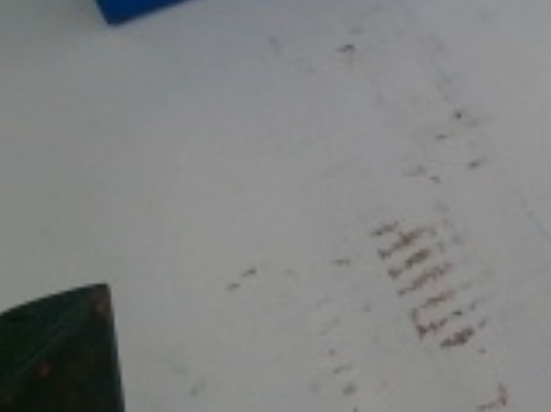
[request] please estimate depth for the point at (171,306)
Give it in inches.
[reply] Close to 14.5in.
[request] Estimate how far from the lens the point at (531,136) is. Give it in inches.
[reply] 15.0in or so.
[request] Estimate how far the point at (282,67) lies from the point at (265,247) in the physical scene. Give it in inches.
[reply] About 4.4in.
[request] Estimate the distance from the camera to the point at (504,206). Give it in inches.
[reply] Approximately 14.3in.
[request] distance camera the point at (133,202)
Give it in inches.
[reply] 15.8in.
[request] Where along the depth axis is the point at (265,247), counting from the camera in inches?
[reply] Estimated at 14.8in.
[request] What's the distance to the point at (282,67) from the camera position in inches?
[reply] It's 17.0in away.
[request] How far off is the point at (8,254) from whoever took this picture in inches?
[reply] It's roughly 15.7in from the lens.
